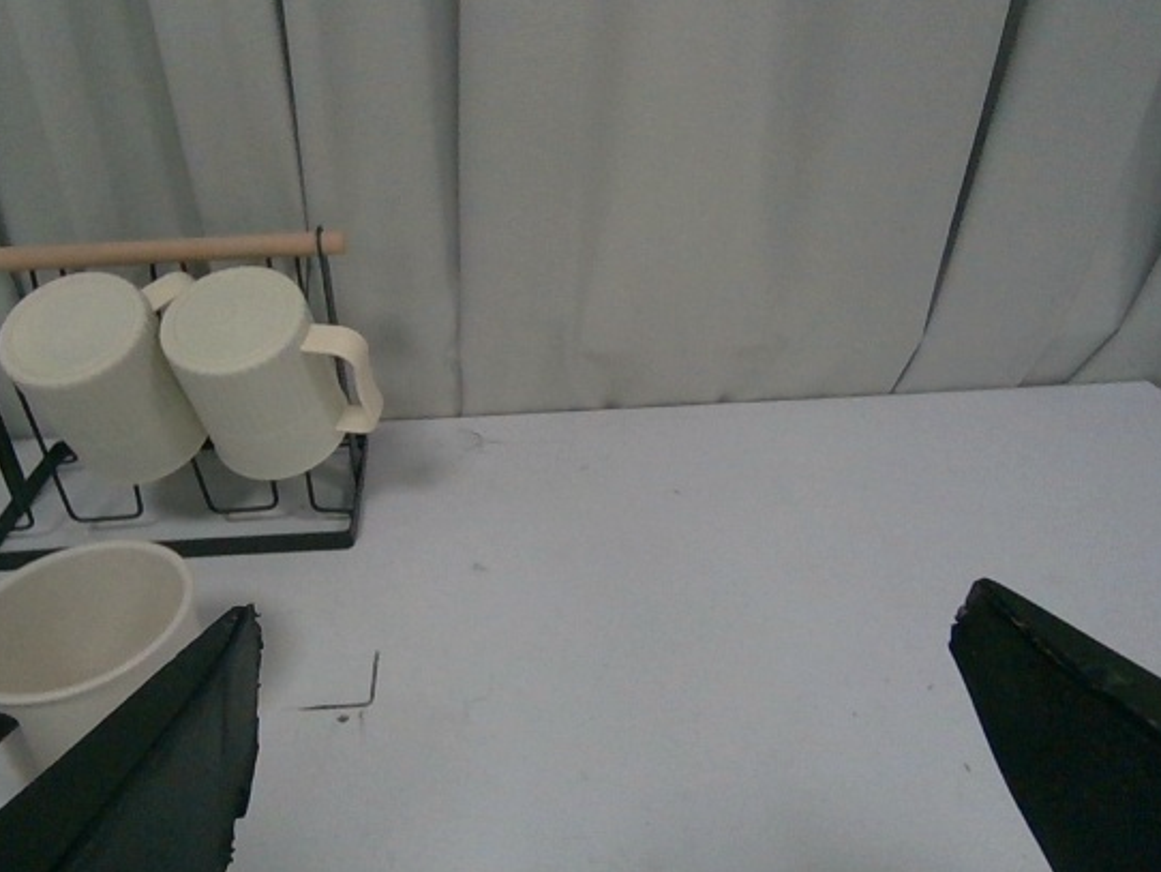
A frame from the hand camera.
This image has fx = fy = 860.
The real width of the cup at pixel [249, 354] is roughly 8 cm.
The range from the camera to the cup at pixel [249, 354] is 41 cm.
